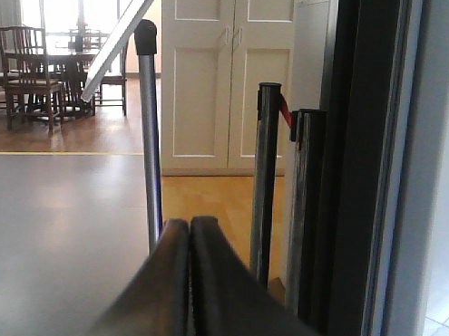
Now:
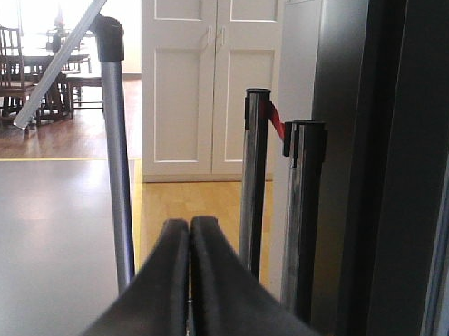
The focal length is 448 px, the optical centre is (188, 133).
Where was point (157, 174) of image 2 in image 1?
[175, 168]
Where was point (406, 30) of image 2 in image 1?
[359, 30]
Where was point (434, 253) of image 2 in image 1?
[379, 187]
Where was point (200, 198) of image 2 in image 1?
[217, 191]
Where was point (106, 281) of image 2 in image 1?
[128, 263]
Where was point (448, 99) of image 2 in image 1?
[386, 78]
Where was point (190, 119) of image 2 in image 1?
[207, 115]
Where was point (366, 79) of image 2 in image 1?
[336, 66]
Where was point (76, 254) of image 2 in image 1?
[100, 239]
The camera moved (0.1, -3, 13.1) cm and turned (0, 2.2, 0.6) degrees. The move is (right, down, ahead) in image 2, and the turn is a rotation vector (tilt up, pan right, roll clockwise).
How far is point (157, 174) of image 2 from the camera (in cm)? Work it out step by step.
In image 1: (175, 168)
Lens distortion: small
Without the rotation = (175, 168) rotated by (0, -2.2, -0.6) degrees = (158, 168)
Shift in y = 168 − 174 = -6 px, too small to triangulate
Depth ≈ 325.5 cm
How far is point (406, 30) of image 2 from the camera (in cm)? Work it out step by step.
In image 1: (359, 30)
Lens distortion: small
Without the rotation = (359, 30) rotated by (0, -2.2, -0.6) degrees = (339, 30)
Shift in x = 339 − 406 = -67 px
Pixels from centre = 339 − 188 = 151 px
Depth = (focal length × move right − pixels from centre × move ahead) ÷ shift = (448 × 0.1 − 151 × 13.1) ÷ (-67) = (44.8 − 1978.1) ÷ (-67) = -1933.3 ÷ (-67) = 28.9 cm
